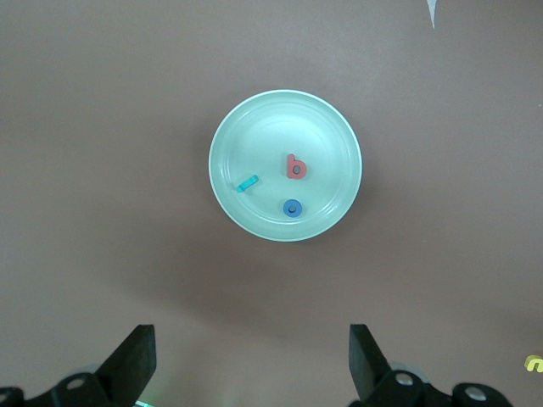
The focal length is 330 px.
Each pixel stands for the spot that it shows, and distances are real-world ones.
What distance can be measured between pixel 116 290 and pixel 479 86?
1.968ft

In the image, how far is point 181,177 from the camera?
46.8 cm

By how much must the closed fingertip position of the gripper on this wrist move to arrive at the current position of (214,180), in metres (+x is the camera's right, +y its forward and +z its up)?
(-0.069, 0.274, 0.098)

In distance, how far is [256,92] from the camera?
1.384 feet

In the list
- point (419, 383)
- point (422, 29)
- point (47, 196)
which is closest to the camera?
point (419, 383)

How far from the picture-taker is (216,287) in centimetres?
51.8

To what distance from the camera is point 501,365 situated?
0.505 meters

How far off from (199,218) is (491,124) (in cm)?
40.5

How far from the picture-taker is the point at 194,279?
20.38 inches

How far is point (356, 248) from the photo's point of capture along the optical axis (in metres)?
0.472

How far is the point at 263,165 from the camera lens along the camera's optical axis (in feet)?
1.465

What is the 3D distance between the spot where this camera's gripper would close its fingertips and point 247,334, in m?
0.404

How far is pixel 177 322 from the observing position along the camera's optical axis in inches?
21.54

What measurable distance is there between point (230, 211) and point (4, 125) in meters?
0.354

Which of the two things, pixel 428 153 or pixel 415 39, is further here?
pixel 428 153

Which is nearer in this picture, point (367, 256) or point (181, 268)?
point (367, 256)

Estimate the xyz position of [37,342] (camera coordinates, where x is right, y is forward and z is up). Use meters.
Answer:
(-0.433, 0.597, -0.249)

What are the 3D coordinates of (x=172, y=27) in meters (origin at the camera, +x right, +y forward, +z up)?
(-0.127, 0.408, 0.225)

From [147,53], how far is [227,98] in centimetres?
11.8

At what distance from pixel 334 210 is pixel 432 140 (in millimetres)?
152

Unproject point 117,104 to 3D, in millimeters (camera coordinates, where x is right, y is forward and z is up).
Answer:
(-214, 446, 140)

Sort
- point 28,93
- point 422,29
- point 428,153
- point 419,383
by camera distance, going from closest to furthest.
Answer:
point 419,383 < point 422,29 < point 428,153 < point 28,93

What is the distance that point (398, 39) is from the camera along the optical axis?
386 mm

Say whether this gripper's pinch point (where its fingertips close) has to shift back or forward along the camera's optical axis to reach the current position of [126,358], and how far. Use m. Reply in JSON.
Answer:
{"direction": "back", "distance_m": 0.043}

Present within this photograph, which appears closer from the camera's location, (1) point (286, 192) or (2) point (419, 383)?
(2) point (419, 383)

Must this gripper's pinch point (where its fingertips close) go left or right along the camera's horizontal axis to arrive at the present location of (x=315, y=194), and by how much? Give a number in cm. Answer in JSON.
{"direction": "right", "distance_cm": 6.6}

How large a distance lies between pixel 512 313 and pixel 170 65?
0.592 metres
